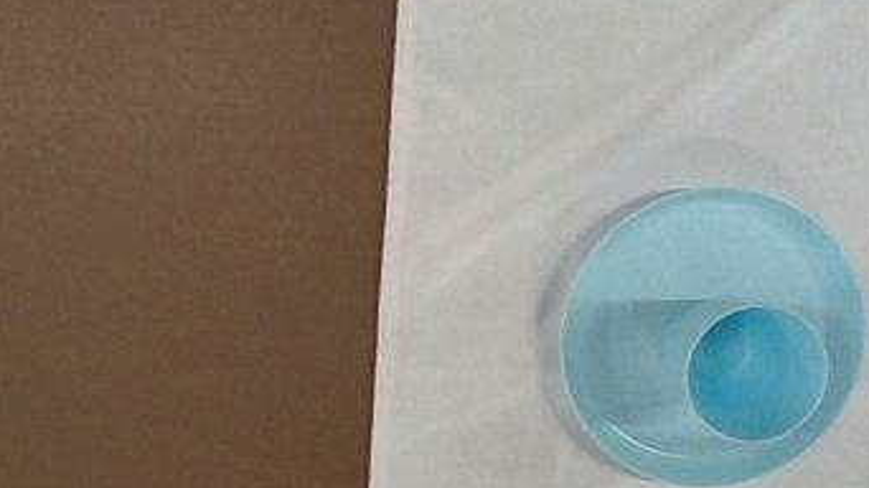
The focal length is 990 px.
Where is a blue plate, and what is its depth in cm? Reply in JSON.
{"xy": [697, 245], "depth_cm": 59.7}
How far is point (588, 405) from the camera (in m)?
0.612
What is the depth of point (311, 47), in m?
0.583
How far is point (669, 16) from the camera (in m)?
0.576
